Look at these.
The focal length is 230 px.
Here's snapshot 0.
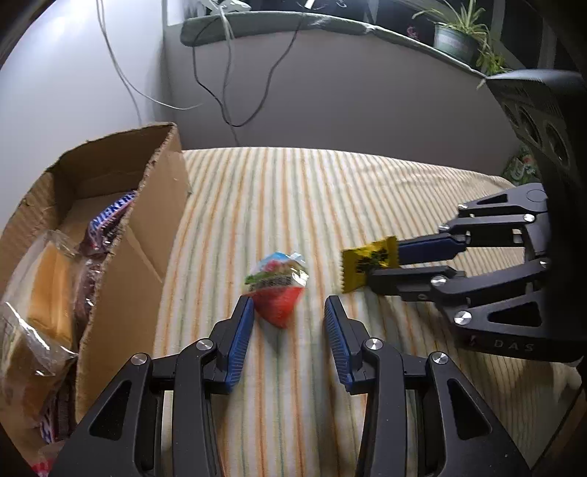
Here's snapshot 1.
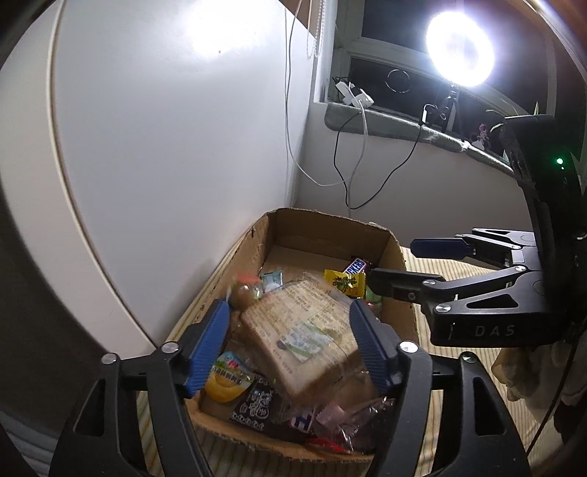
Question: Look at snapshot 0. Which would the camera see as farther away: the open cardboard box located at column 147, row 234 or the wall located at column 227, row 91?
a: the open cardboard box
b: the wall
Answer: b

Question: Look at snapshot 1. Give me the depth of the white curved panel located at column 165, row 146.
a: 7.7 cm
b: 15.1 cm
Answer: b

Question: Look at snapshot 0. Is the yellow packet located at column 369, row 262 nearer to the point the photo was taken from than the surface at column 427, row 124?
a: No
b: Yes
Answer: b

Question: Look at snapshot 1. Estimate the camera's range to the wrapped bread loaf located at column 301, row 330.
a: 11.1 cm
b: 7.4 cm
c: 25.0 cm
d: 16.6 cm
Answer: d

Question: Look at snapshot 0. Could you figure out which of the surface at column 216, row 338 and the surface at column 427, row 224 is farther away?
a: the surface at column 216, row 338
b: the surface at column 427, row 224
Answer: b

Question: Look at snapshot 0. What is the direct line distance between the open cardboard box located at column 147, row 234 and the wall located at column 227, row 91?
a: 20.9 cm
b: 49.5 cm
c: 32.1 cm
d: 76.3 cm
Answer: b

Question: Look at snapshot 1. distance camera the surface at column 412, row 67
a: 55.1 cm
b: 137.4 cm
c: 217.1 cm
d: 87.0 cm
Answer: d

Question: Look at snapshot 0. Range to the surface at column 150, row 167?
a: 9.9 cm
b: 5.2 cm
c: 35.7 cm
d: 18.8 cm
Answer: a

